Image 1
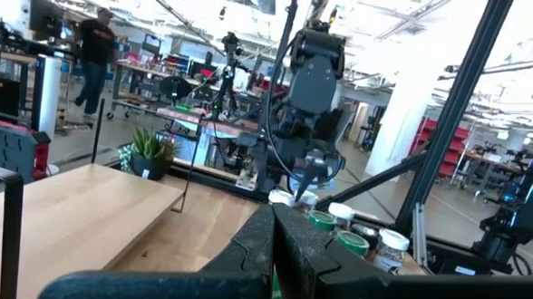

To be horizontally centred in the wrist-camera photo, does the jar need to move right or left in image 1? left
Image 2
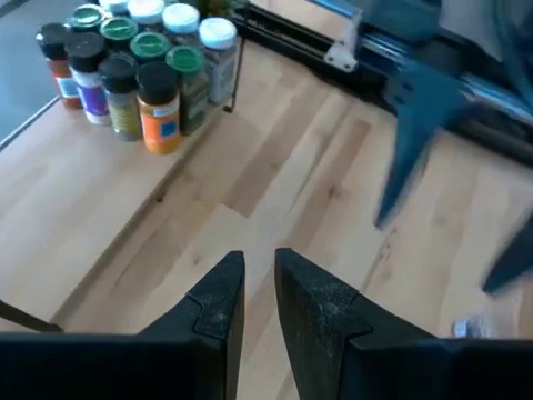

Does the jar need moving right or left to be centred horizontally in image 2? right
